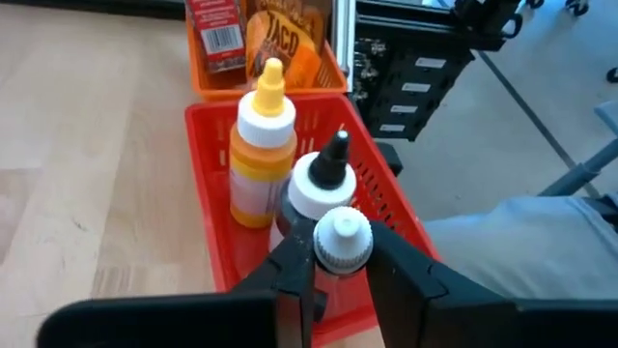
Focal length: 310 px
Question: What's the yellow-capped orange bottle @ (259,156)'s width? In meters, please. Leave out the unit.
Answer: 0.034

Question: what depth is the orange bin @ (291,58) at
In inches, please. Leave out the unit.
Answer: 8.7

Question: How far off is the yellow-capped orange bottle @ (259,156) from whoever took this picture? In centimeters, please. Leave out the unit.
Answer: 15.3

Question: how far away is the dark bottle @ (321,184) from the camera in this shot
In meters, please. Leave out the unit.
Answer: 0.126

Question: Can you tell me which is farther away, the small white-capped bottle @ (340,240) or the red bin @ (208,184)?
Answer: red bin

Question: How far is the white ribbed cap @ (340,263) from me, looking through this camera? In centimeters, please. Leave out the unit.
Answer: 8.6

